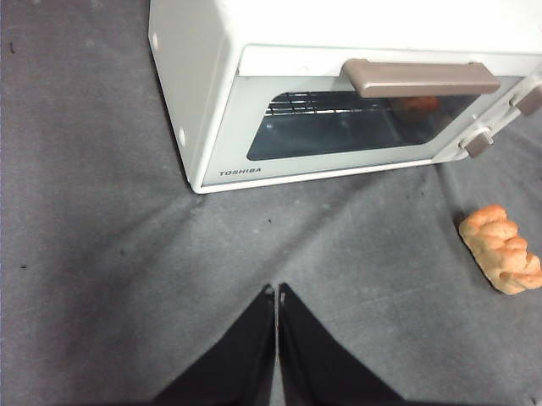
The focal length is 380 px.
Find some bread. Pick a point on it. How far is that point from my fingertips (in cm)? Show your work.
Where the fingertips would meet: pixel (280, 295), depth: about 12.3 cm
Bread: pixel (512, 270), depth: about 42.1 cm
Ahead = object depth - fingertip depth = 42.1 - 12.3 = 29.8 cm
Right of the fingertips: about 25.5 cm
Down from the fingertips: about 4.3 cm
Total distance = sqrt(ahead^2 + right^2 + down^2) = sqrt(29.8^2 + 25.5^2 + 4.3^2) = 39.5 cm
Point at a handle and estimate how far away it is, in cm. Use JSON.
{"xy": [375, 79], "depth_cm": 25.3}
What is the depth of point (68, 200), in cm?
34.1
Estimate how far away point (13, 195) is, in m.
0.328
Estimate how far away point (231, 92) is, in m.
0.253
